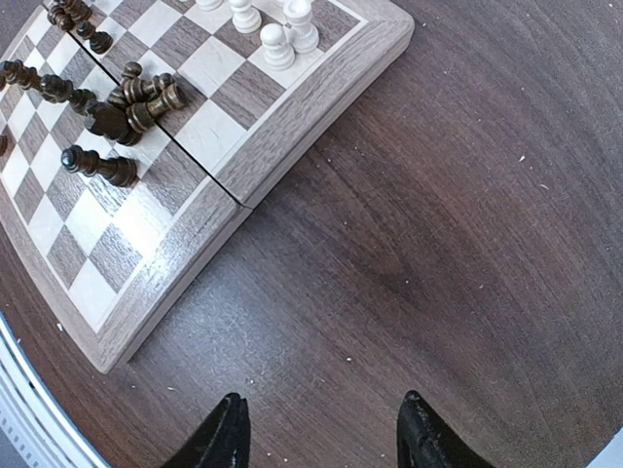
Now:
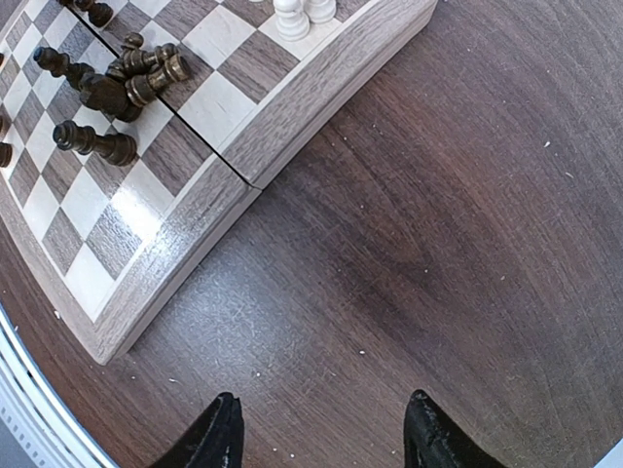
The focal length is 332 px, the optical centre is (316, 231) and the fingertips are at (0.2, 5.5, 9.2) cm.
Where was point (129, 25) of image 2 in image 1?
[128, 54]
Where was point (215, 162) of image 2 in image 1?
[209, 184]
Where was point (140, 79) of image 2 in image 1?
[140, 106]
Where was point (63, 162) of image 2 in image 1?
[68, 182]
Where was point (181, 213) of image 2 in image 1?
[178, 230]
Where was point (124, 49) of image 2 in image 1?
[124, 77]
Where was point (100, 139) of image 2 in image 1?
[103, 162]
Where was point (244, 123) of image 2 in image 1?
[236, 148]
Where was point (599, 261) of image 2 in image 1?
[577, 268]
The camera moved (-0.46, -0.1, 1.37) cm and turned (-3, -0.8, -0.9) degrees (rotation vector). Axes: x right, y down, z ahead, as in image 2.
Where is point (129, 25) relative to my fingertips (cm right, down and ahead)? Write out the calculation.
Match in image 1: (128, 54)
Lens distortion: too large to triangulate
Estimated depth ≈ 14.7 cm
Right of the camera ≈ -11.0 cm
Down from the camera ≈ -12.1 cm
Offset = (right, down, depth) - fingertips = (-11.0, -12.1, 14.7) - (0.2, 5.5, 9.2) = (-11.2, -17.6, 5.5) cm
Between the fingers? no
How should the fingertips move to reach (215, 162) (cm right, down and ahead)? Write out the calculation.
Match in image 1: (209, 184)
Lens distortion: small
Without the rotation = (209, 184) rotated by (3, 0.8, 0.9) degrees = (214, 165)
Shift in y = 165 - 162 = 3 px, too small to triangulate
Estimated depth ≈ 14.6 cm
Right of the camera ≈ -4.7 cm
Down from the camera ≈ -3.2 cm
Offset = (right, down, depth) - fingertips = (-4.7, -3.2, 14.6) - (0.2, 5.5, 9.2) = (-4.9, -8.7, 5.4) cm
Between the fingers? no
